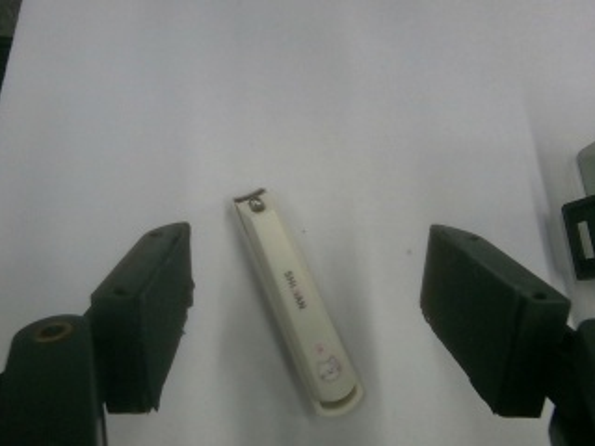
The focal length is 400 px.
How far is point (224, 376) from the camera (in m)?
0.118
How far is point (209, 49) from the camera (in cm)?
15.3
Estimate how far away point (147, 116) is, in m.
0.143
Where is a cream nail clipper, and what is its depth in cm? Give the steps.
Location: (322, 361)
Edge pixels: (246, 196), (344, 411)
Size in pixels = sqrt((344 - 246)^2 + (411 - 196)^2) = 236 px
Actual size: about 7.1 cm
Depth = focal length * actual size / size in pixels = 400 * 7.1 / 236 = 12.0 cm
